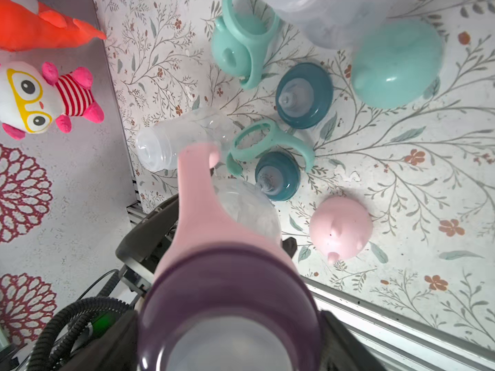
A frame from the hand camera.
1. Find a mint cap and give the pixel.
(397,59)
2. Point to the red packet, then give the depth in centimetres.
The camera can't see the red packet from here.
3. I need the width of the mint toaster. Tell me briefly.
This image doesn't seem to have a mint toaster in it.
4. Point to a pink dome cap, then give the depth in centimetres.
(340,228), 25.4cm
